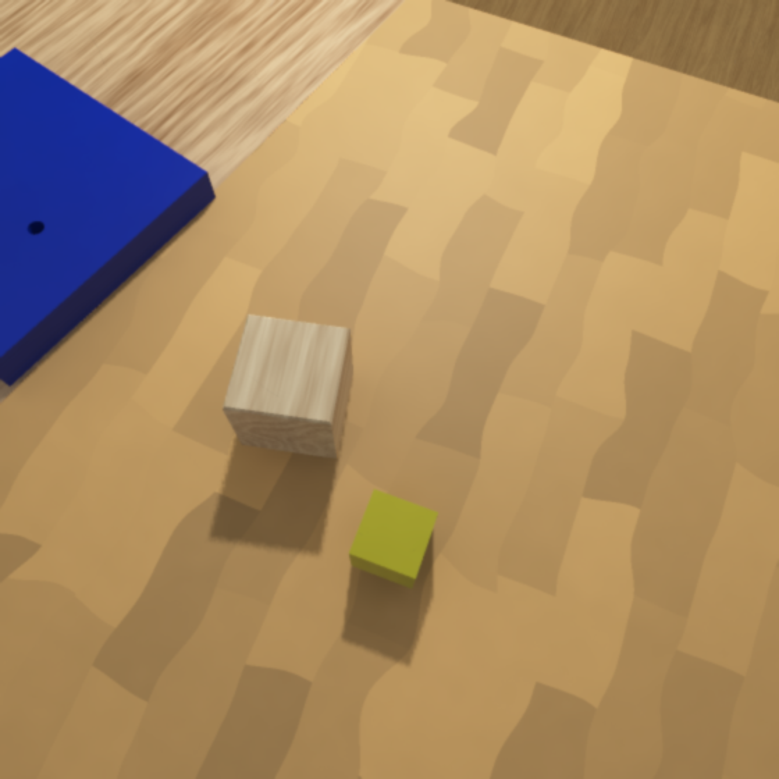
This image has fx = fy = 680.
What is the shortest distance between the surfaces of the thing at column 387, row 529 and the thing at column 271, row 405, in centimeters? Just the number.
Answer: 3
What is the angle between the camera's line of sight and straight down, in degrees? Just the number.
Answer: 24
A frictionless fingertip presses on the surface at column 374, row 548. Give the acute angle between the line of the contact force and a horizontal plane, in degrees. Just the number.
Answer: 90
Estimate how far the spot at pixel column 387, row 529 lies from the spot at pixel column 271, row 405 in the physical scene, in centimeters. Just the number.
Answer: 8
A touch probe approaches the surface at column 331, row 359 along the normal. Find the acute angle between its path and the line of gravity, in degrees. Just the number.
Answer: 0
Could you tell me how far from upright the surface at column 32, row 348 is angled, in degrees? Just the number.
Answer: 0
